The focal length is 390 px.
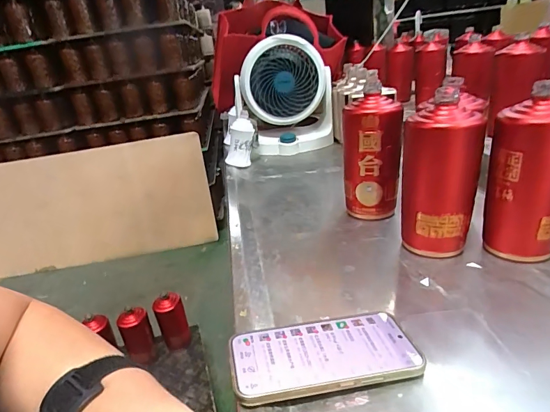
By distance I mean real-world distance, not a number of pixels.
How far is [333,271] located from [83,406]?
31.3cm

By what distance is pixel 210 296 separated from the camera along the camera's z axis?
182.4cm

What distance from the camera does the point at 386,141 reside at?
53.9cm

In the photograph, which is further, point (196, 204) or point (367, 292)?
point (196, 204)

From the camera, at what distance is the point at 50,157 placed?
174.2 centimetres

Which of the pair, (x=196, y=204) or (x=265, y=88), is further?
(x=196, y=204)

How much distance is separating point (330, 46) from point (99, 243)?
1.333 meters

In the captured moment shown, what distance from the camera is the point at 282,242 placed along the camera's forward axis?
0.548 metres

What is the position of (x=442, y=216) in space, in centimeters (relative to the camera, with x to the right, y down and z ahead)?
(19.3, 1.3, 45.7)

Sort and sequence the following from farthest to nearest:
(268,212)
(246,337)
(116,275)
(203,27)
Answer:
(203,27)
(116,275)
(268,212)
(246,337)

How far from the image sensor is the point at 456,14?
2427 millimetres

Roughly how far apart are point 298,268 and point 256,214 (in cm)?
17.4

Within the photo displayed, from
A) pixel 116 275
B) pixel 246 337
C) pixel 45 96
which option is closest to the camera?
pixel 246 337

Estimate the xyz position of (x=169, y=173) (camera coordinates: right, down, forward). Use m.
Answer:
(-0.474, -0.145, 1.736)

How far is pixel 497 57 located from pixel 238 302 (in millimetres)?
736

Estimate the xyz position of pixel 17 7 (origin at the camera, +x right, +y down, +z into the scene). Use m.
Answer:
(-1.026, -0.790, 1.533)

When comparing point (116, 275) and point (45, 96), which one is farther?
point (116, 275)

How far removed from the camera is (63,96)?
5.549 ft

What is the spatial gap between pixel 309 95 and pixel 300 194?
0.998 feet

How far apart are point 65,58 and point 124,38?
26.8cm

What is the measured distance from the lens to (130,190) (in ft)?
5.573

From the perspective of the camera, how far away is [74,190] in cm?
169.0

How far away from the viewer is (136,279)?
187.4 centimetres
